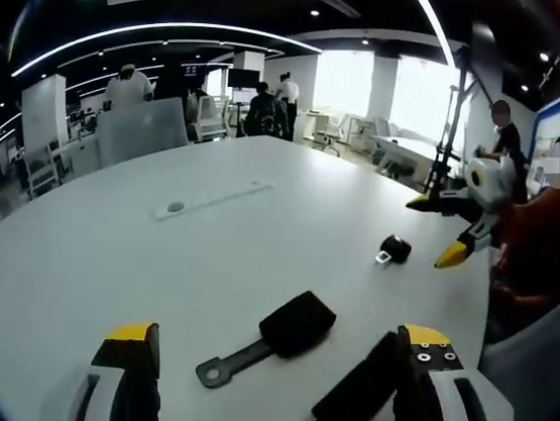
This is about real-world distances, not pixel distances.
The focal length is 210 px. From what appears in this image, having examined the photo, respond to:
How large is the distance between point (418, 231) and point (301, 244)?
0.29 meters

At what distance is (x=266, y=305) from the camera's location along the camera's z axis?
0.25 m

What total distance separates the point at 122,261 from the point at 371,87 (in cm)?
482.2

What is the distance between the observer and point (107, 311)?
0.19 metres

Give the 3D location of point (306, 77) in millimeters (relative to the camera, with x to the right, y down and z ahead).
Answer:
(681, -3465, 4745)

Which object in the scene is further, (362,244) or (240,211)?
(240,211)

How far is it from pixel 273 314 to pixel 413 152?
1.83 m

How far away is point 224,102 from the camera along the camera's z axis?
2.59 m

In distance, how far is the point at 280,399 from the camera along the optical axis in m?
0.14

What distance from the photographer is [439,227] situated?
44.7cm

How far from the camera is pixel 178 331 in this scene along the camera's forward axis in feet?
0.65

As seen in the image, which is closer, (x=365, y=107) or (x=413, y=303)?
(x=413, y=303)

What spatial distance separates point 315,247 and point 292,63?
6185 mm

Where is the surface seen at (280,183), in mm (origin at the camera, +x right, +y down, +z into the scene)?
(0, -74, 581)

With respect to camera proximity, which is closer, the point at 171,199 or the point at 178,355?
the point at 178,355

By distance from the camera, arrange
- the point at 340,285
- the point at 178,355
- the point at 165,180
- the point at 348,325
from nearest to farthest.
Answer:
1. the point at 178,355
2. the point at 348,325
3. the point at 340,285
4. the point at 165,180

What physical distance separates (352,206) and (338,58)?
5093 mm

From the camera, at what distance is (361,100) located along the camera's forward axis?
389.6 centimetres

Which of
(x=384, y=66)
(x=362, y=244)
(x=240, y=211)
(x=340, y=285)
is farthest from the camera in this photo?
(x=384, y=66)

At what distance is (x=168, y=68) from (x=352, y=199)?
8.412ft

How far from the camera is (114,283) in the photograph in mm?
237

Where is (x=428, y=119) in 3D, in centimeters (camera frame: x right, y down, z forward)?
(270.3, -172.0, 297.5)

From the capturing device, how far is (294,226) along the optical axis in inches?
15.89
